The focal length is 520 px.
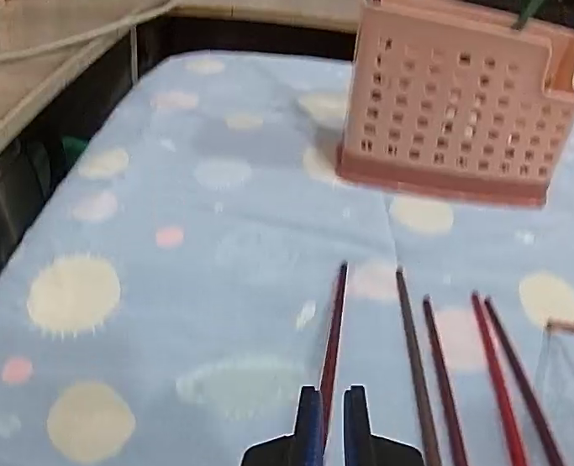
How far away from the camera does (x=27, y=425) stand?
0.23 meters

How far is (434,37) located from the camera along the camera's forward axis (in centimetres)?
32.5

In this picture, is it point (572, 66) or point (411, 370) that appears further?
point (572, 66)

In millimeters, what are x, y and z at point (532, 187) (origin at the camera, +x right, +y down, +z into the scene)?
(204, -40, 398)

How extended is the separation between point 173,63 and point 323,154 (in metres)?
0.25

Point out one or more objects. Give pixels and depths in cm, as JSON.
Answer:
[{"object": "worktop", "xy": [181, 226], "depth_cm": 35.4}, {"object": "pink basket", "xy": [458, 117], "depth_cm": 35.9}]

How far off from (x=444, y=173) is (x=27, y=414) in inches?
13.26

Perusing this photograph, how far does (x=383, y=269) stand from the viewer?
13.16 inches

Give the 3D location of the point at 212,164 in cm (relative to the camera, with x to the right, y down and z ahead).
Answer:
(-6.1, -5.5, 41.3)

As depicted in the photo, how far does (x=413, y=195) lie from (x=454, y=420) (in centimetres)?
19.8

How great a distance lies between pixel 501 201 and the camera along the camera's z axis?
1.315ft

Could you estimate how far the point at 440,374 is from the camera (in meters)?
0.27

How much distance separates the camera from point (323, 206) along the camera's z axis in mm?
379

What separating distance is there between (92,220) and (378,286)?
0.20 m

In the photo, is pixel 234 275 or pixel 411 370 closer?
pixel 411 370

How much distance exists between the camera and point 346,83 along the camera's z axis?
55.5 cm

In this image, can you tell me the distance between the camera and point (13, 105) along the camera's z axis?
1.163 feet

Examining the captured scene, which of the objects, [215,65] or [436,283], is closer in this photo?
[436,283]
